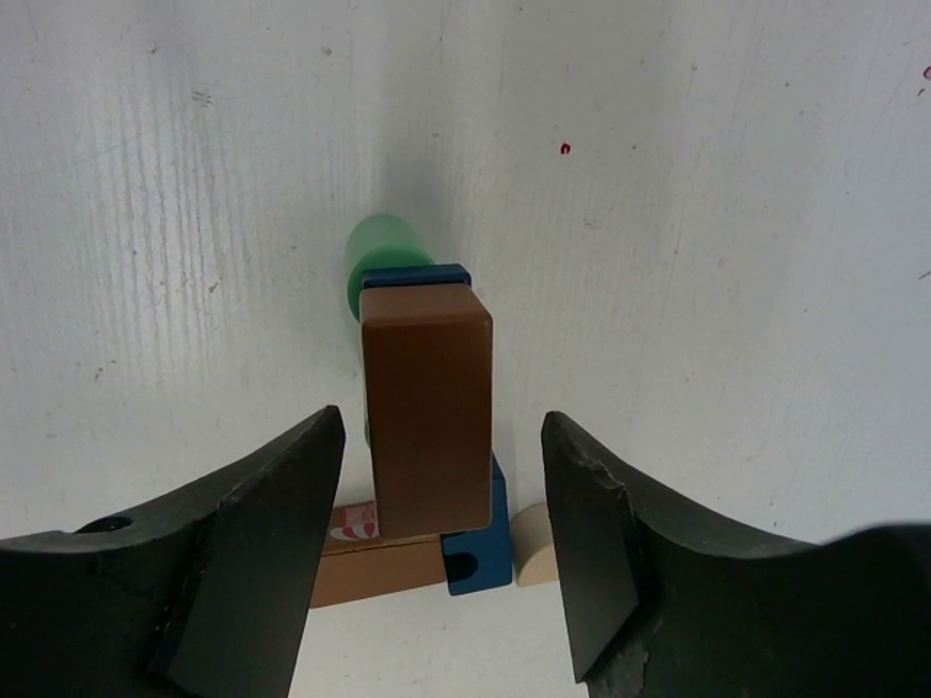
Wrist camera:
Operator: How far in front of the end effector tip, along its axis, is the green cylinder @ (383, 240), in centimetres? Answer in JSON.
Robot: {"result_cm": 5.6}
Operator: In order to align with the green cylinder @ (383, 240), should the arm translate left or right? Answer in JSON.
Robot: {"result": "left"}
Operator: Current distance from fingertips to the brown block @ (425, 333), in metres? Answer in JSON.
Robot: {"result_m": 0.032}
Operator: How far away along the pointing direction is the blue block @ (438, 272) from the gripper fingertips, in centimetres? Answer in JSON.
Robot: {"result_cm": 3.5}
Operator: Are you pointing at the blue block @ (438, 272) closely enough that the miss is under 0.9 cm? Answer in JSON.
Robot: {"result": false}
